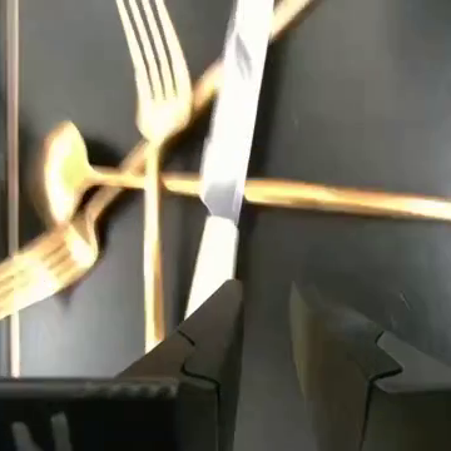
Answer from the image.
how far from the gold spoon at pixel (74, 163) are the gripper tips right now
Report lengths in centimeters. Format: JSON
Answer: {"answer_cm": 10.7}
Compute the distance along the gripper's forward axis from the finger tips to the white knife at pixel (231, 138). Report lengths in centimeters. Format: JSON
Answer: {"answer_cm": 3.7}
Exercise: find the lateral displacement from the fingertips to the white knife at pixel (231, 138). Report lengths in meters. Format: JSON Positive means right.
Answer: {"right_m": -0.010}
